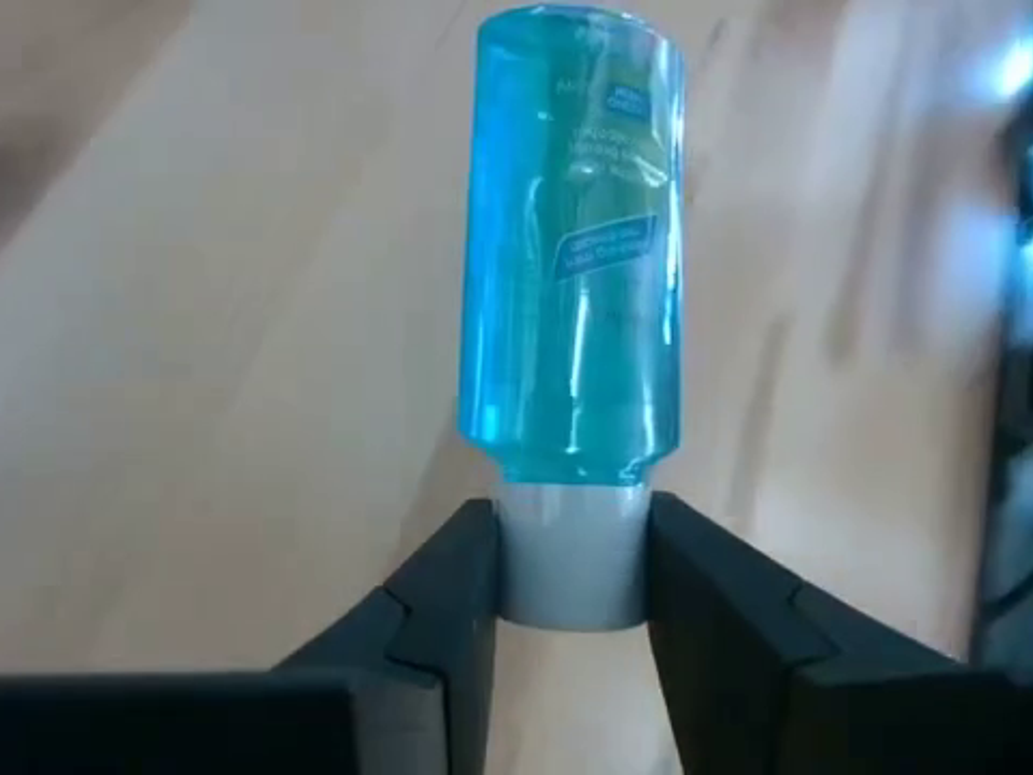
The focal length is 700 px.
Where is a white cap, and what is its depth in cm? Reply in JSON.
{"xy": [573, 526], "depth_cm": 9.2}
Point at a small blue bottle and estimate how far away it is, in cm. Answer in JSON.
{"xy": [573, 244], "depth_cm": 9.2}
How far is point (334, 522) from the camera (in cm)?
13.9
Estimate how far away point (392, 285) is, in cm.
15.2
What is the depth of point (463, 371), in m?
0.099
